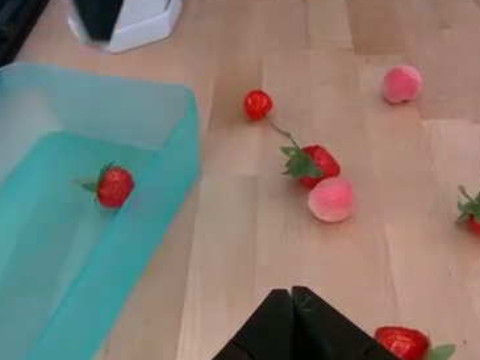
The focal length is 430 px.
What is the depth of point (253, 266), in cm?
30.2
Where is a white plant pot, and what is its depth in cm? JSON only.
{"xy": [149, 13], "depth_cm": 45.7}
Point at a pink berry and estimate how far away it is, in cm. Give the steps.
Pixel: (330, 196)
Edges: (308, 199), (354, 199)
Apparent size = 354 − 308 = 46 px
Physical size ≈ 3.3 cm
Depth = focal length × physical size / apparent size = 430 × 3.3 / 46 = 30.8 cm
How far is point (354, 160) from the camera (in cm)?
35.1
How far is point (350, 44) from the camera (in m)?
0.448
